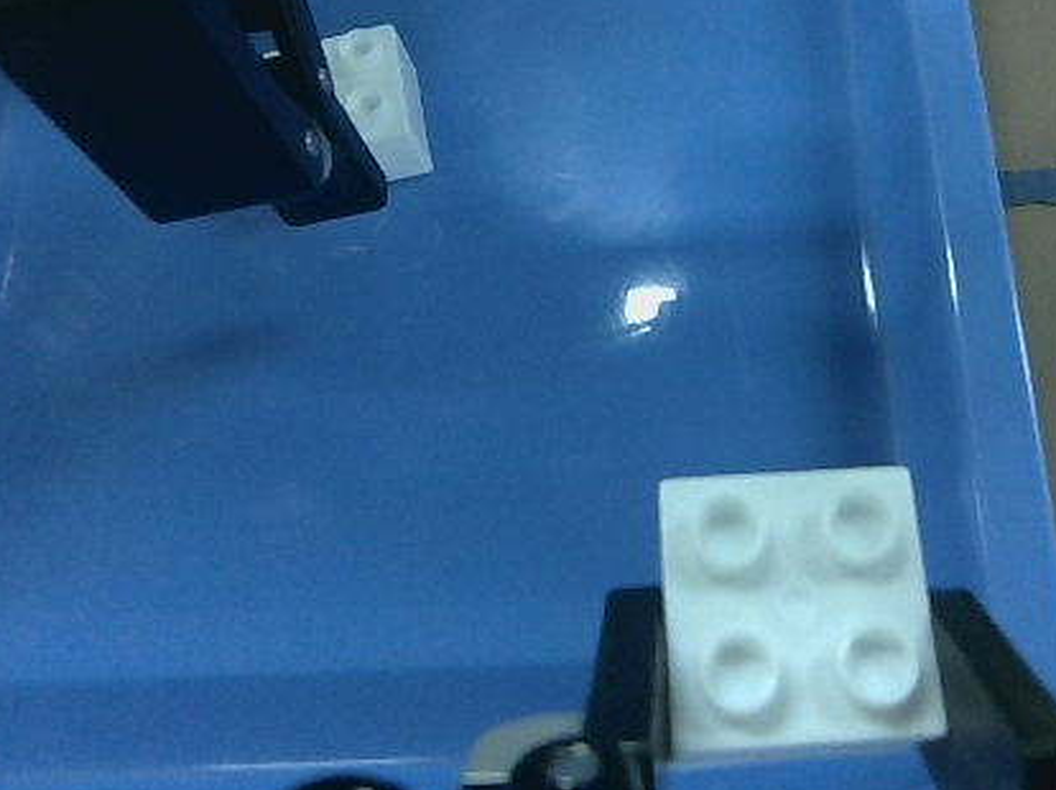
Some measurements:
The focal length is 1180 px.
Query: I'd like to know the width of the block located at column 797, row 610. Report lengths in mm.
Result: Approx. 32mm.
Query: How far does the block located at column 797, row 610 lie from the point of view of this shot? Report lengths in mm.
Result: Approx. 141mm.
